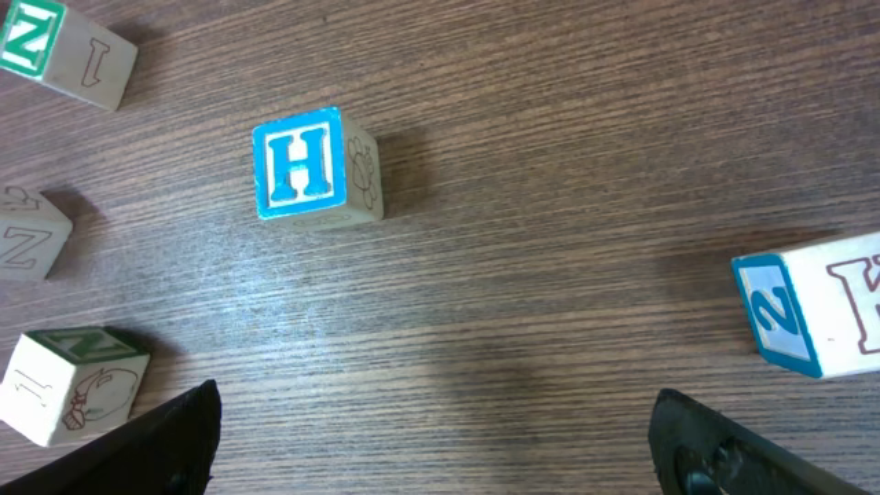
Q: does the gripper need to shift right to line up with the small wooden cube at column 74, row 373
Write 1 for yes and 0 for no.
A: 0
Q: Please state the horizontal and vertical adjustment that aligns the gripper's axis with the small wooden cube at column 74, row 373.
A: 4.8 inches to the left; 1.2 inches down
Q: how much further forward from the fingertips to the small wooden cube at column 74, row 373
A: 1.8 inches
